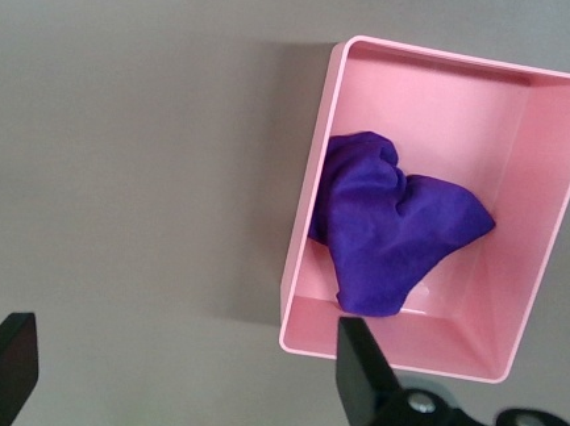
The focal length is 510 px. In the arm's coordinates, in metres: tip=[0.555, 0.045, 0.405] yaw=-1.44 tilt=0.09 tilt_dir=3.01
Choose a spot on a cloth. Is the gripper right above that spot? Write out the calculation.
Cloth: pixel (387, 225)
Where the gripper would land: (221, 119)
Offset right in the picture: about 0.178 m
Offset up in the picture: about -0.108 m
Picture right, in the arm's axes = (cos(yaw), sin(yaw)) = (cos(-1.44), sin(-1.44)) = (0.130, -0.991)
Picture up, in the arm's axes = (-sin(yaw), cos(yaw)) = (0.991, 0.130)
Move = offset right * picture right + offset up * picture up = 0.178 * (0.130, -0.991) + (-0.108) * (0.991, 0.130) = (-0.084, -0.190) m
New position = tip + move = (0.555, 0.045) + (-0.084, -0.190) = (0.471, -0.145) m
Length of the move = sqrt((-0.084)^2 + (-0.190)^2) = 0.208 m
Lined up (within 0.02 m)? 0.208 >= 0.02, so no
